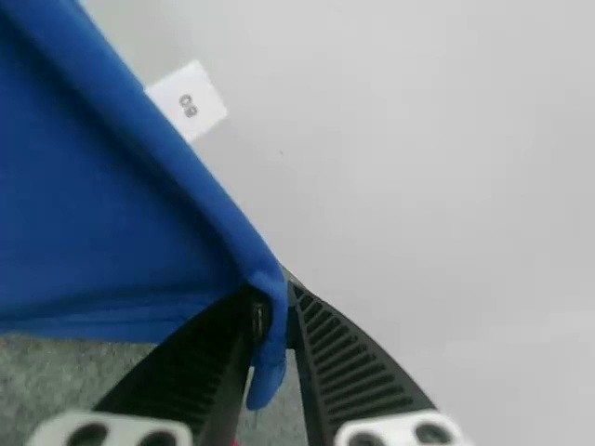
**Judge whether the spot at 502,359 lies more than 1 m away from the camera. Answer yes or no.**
no

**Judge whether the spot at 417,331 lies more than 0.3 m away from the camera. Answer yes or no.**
yes

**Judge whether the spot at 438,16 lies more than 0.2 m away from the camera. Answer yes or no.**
yes

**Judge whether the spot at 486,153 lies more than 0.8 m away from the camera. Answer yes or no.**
no

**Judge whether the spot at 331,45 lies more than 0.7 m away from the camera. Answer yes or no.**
no

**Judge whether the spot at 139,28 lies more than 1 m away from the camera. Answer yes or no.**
no

